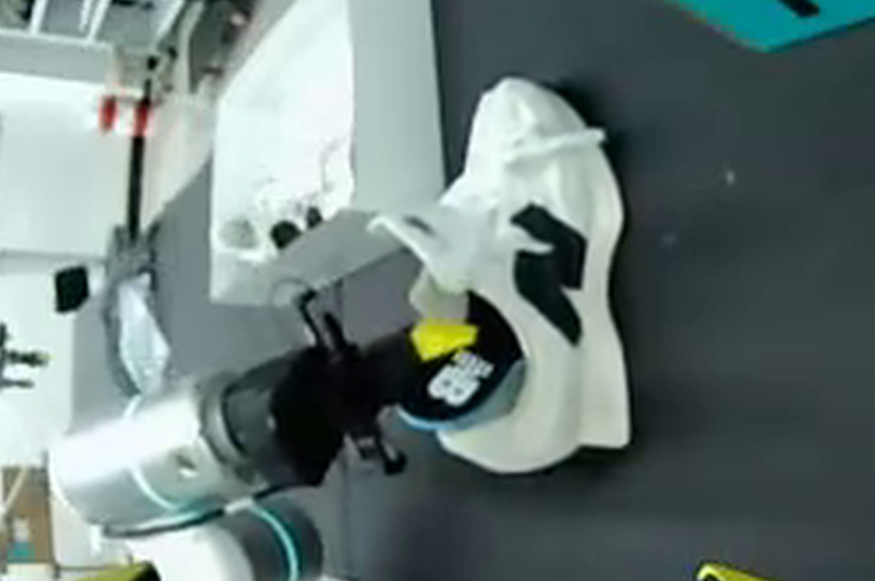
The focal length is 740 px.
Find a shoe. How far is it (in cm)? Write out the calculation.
Location: (523, 369)
Opposite edges: (414, 287), (609, 264)
Size in the image = √((609 - 414)² + (287 - 264)²) = 196 px
True size ≈ 13.2 cm
Distance from the camera = focal length · true size / size in the image = 740 · 13.2 / 196 = 49.8 cm
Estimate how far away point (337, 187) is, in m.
0.737
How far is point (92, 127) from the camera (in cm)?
460.8
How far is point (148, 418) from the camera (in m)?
0.533
